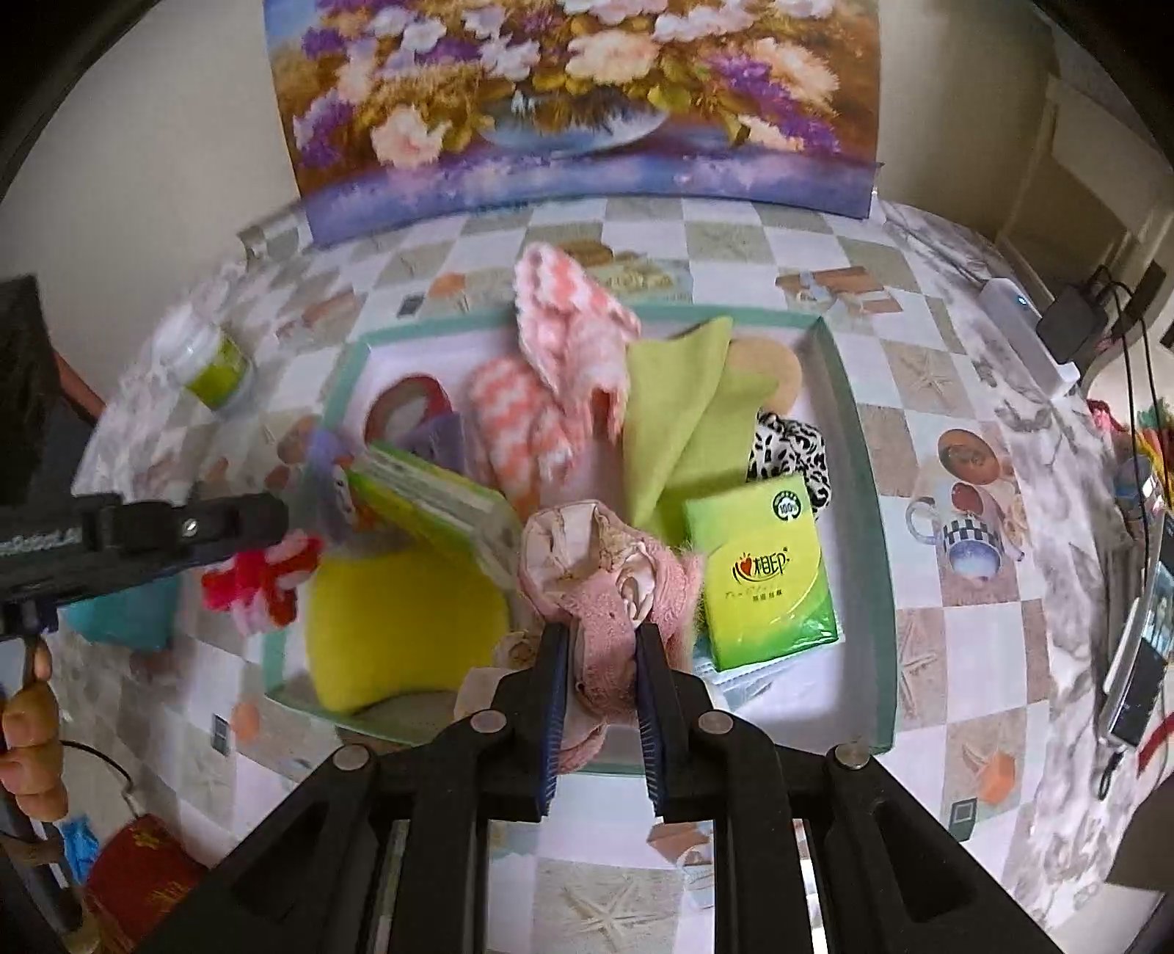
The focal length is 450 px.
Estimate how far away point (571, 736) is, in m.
0.11
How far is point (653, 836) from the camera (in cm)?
15.7
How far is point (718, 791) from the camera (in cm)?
6.6
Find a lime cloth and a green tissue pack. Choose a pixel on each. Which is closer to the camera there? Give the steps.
Lime cloth: pixel (690, 419), depth ≈ 18.2 cm
Green tissue pack: pixel (768, 597), depth ≈ 14.5 cm
Comparison: 14.5 < 18.2
Closer: green tissue pack
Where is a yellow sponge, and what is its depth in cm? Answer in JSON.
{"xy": [393, 624], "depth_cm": 17.1}
